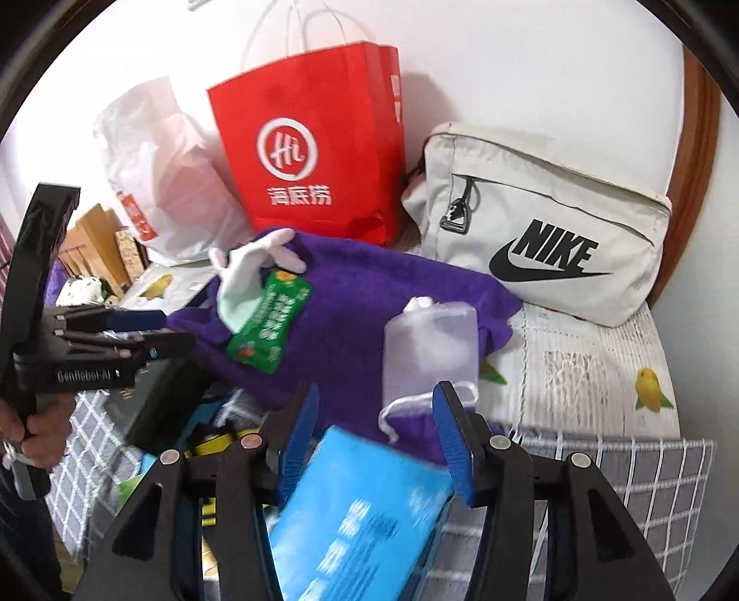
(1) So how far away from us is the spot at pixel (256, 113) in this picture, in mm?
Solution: 259
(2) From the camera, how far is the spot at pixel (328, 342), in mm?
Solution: 285
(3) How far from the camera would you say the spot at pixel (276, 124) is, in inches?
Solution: 10.4
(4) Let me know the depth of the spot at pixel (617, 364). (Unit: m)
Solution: 0.233
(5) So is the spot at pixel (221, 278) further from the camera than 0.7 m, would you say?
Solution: no
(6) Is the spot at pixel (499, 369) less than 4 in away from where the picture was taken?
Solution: no
